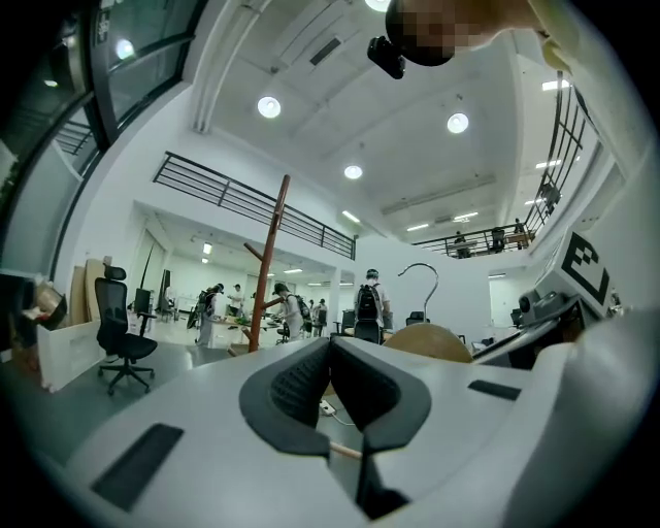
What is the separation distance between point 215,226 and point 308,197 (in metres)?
3.198

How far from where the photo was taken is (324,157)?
465.5 cm

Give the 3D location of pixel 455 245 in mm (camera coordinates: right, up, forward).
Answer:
(4939, 643, 5145)

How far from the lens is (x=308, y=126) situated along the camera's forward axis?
12.051 feet

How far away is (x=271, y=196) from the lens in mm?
4088

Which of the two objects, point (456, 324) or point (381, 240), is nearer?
point (456, 324)

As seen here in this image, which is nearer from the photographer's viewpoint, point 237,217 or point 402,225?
point 237,217

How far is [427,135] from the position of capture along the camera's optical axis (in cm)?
357.3

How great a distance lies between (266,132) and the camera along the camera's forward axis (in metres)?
3.491

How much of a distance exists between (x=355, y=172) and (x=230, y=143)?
380.5 cm

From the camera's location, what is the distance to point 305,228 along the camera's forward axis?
465.8 centimetres

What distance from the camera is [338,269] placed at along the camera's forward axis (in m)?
5.374

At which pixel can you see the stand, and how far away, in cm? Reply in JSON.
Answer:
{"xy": [265, 262], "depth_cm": 57.7}

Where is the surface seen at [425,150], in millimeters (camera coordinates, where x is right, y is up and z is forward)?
(3195, 3749, 4051)

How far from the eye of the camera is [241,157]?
351.8 centimetres

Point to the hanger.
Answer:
(427,339)

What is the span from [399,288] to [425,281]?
780mm

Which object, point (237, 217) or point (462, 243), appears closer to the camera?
point (237, 217)

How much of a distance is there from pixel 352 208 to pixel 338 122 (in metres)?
3.267
